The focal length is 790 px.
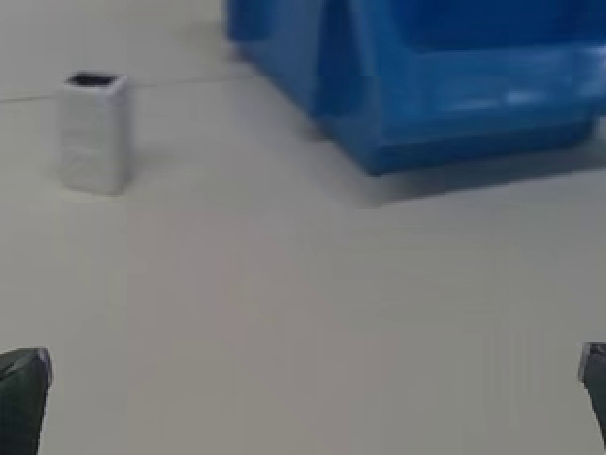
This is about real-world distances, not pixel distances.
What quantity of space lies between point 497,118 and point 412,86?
33 millimetres

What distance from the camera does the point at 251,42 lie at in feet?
1.137

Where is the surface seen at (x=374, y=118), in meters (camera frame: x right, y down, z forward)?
(0.022, -0.033, 0.248)

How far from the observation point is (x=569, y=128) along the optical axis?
0.308 metres

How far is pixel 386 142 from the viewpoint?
25.0cm

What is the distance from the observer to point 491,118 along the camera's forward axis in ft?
0.854

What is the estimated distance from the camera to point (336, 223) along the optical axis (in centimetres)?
25.2

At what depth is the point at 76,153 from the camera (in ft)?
0.829

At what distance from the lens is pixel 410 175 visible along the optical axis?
28.4 cm

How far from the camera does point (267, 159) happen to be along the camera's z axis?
0.288 m

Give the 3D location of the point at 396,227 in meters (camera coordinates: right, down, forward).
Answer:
(0.029, 0.000, 0.254)

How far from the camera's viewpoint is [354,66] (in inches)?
10.73

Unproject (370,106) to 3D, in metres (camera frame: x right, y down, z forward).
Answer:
(0.020, -0.037, 0.248)
